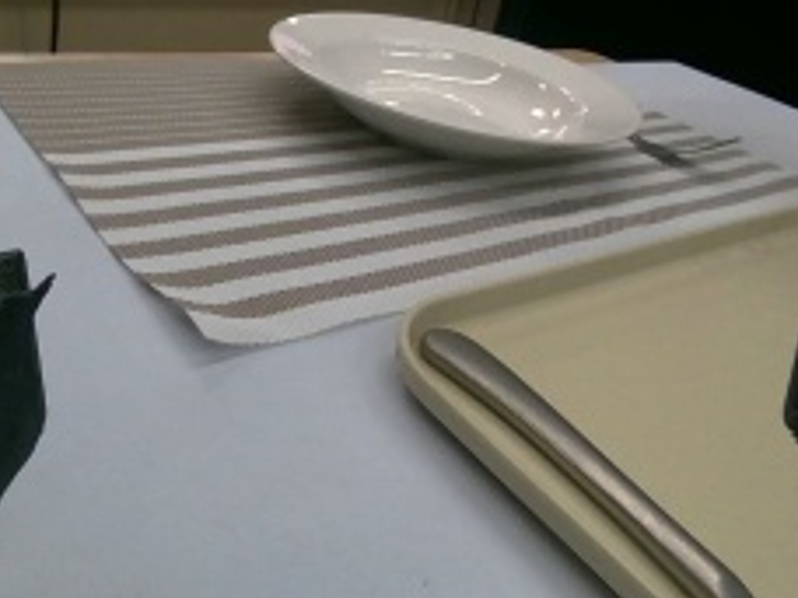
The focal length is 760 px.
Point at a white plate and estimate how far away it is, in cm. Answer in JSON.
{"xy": [463, 92], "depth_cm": 49.0}
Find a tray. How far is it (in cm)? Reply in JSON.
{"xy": [645, 333], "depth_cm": 28.0}
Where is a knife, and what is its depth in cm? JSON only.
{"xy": [460, 358], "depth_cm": 23.5}
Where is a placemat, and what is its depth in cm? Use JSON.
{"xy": [288, 222], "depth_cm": 31.2}
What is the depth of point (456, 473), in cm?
20.4
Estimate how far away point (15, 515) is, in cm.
16.9
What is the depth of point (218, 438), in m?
0.201
